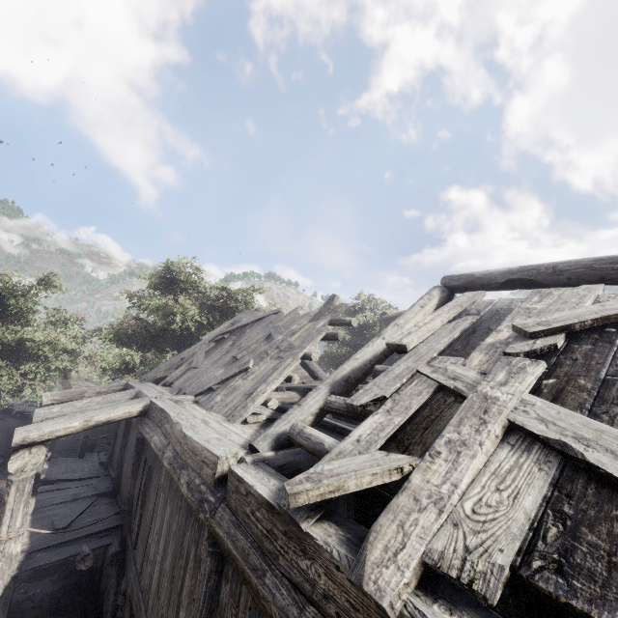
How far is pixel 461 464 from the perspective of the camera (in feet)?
7.30

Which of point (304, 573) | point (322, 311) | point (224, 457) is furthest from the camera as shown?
point (322, 311)

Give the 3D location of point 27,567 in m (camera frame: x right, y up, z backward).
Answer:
(-5.52, -5.06, -6.05)

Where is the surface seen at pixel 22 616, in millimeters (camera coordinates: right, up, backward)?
(-7047, -7570, -7605)

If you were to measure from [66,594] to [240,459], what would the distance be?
9.55 m

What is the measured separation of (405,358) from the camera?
4121 mm

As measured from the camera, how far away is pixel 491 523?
181 cm

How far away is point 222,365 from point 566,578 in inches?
342

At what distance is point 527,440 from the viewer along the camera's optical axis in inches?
90.4

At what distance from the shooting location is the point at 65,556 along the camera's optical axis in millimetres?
6379

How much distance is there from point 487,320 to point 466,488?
3000 mm

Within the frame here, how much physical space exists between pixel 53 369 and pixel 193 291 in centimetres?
767

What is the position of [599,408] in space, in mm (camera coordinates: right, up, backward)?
(2216, -763, -2359)

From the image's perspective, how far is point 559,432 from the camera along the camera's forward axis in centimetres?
217

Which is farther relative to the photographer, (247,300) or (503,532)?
(247,300)

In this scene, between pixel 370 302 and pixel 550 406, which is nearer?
pixel 550 406

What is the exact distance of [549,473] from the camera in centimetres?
199

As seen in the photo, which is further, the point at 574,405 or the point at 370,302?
the point at 370,302

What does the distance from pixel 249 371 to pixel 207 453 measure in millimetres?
3674

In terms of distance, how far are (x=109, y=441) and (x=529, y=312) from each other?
29.0m

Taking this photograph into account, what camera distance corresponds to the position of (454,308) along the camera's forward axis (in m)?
5.20

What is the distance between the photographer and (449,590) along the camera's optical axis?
5.73 ft

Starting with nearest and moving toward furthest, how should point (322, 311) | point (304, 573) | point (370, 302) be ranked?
point (304, 573), point (322, 311), point (370, 302)
